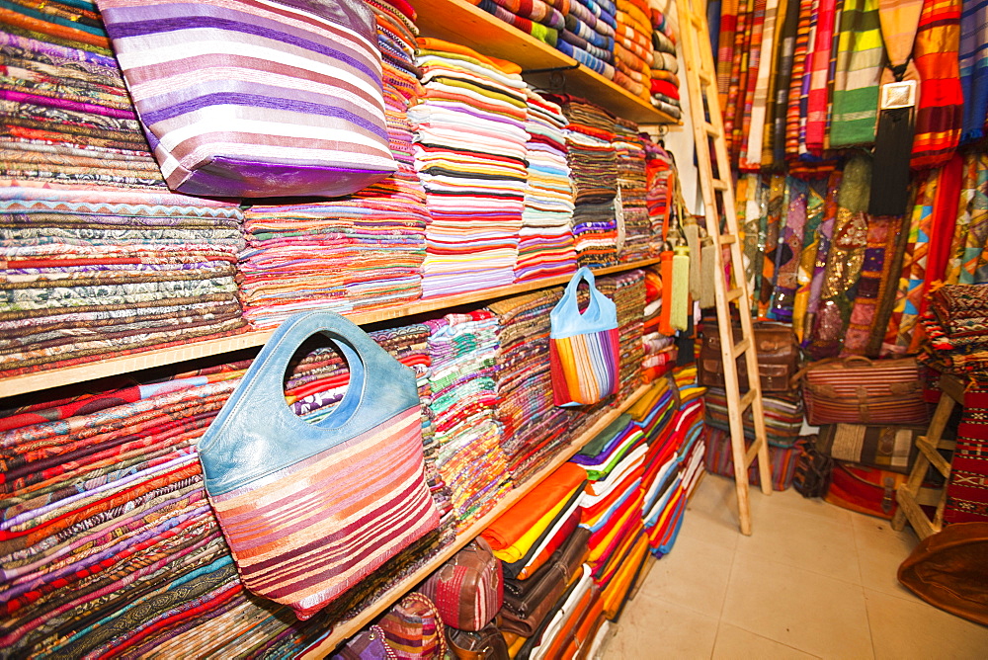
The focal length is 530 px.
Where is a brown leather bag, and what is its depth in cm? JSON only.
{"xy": [769, 358], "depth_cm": 209.0}
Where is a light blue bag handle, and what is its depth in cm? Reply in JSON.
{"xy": [272, 420], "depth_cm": 63.2}
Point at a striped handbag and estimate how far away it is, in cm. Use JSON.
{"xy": [317, 469], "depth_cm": 64.5}
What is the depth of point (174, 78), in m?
0.551
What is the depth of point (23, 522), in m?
0.561
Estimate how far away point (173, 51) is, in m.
0.548
